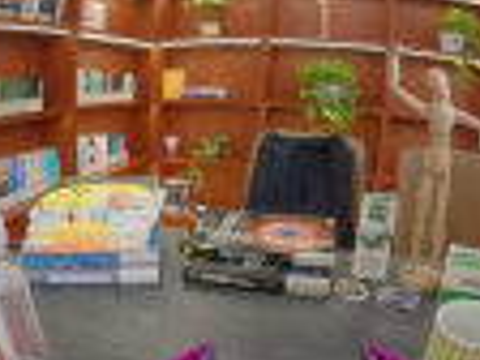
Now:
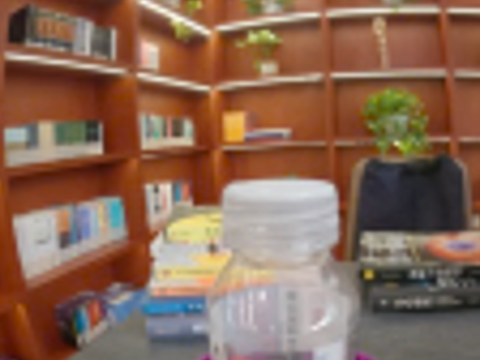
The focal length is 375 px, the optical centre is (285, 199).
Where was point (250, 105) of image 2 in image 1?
[190, 63]
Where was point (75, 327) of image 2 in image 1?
hidden
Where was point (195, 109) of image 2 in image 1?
[136, 65]
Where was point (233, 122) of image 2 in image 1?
[172, 79]
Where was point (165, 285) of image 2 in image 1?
[34, 243]
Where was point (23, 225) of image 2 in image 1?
out of view
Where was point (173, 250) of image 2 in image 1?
[44, 216]
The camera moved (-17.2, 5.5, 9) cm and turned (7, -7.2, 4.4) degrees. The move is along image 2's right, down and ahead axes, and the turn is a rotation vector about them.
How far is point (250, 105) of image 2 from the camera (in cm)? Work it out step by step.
Same point in image 1: (190, 63)
Lens distortion: too large to triangulate
Depth: about 268.6 cm
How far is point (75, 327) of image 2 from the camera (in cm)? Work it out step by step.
Same point in image 1: hidden, so can't triangulate
Depth: about 142.5 cm
